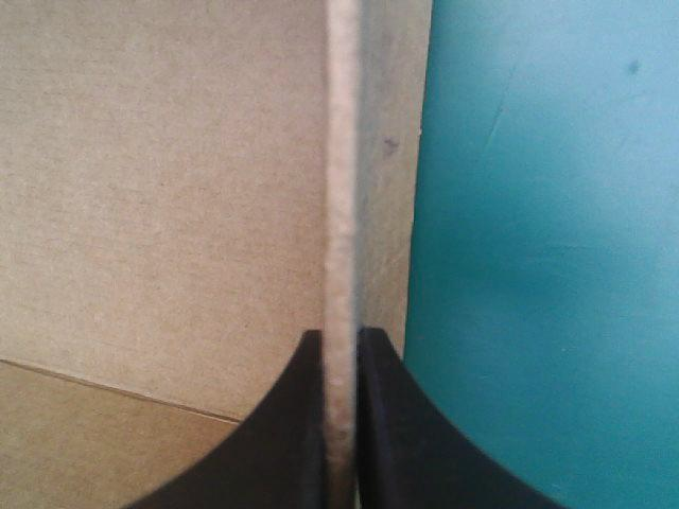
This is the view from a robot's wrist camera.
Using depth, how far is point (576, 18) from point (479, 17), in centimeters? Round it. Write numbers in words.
three centimetres
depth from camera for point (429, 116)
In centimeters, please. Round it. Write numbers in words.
seventeen centimetres
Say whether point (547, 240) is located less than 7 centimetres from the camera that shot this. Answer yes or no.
no
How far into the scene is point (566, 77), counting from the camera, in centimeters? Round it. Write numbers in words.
sixteen centimetres
